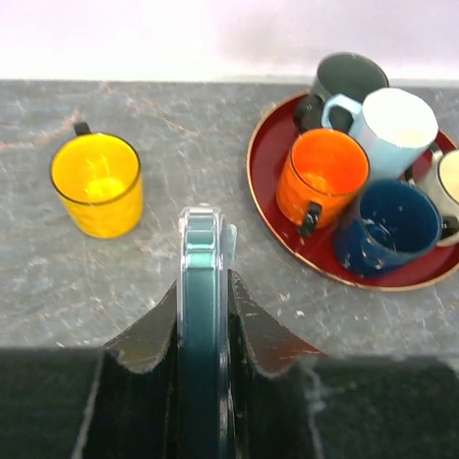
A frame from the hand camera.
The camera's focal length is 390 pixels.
(1) After a horizontal flip of the picture, which one should I tell a viewer is the leftmost, the dark blue mug located at x=391, y=226 or the yellow cup located at x=96, y=167? Return JSON.
Solution: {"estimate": "the dark blue mug"}
(2) If the arm slides the yellow cup located at x=96, y=167 to the right in the image, does that move it toward or away from the dark blue mug located at x=391, y=226? Return JSON.
Solution: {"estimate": "toward"}
